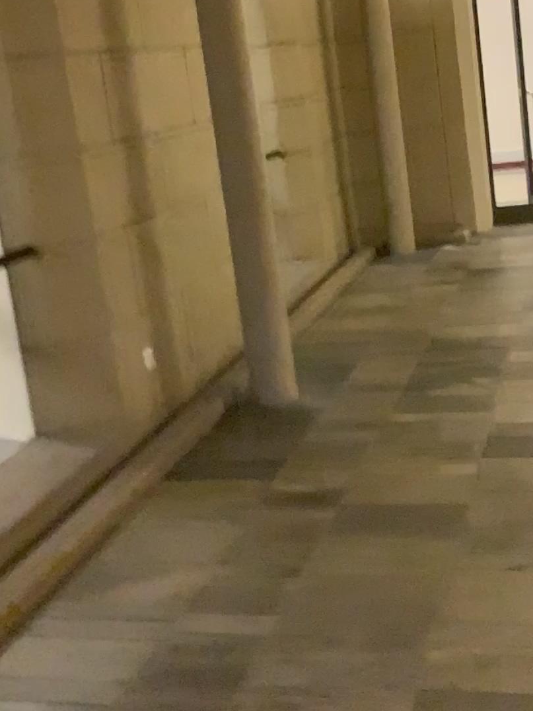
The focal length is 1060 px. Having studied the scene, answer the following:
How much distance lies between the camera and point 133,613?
3230 mm

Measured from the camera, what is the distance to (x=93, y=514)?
3.86m

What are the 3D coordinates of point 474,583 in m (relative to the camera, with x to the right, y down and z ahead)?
(0.60, 0.65, 3.12)

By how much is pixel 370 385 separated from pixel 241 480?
1.07 metres

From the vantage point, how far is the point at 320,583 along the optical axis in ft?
10.7

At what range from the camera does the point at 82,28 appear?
4375 mm

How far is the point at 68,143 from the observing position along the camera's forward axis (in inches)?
170

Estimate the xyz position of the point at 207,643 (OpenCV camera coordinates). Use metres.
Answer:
(-0.16, 0.78, 3.02)

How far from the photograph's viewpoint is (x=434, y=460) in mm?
4038

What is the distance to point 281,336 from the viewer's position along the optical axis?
16.4ft

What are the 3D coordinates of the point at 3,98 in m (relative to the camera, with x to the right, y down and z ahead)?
(-1.05, -1.02, 4.19)

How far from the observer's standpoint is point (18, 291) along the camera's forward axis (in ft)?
14.4

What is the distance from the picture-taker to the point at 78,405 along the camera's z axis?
4.59 metres
